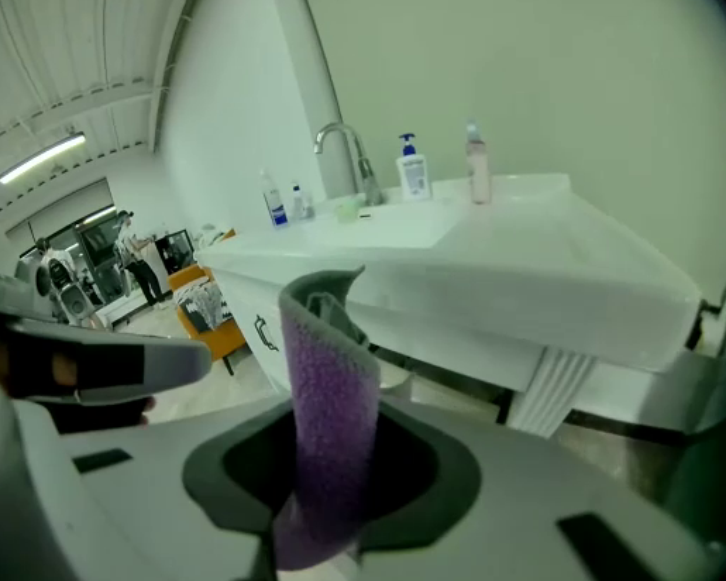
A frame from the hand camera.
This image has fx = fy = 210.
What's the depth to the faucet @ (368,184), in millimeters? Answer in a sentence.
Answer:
The camera is separated from the faucet @ (368,184) by 576 mm.
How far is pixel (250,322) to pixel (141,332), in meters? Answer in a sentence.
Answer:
The Euclidean distance from pixel (250,322) to pixel (141,332) measures 2.745 m.
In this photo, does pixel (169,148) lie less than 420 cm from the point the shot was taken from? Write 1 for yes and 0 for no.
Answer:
1
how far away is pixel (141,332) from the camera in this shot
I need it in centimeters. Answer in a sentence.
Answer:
The camera sees pixel (141,332) at a depth of 185.5 cm.
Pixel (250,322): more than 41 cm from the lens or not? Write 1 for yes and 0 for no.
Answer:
1
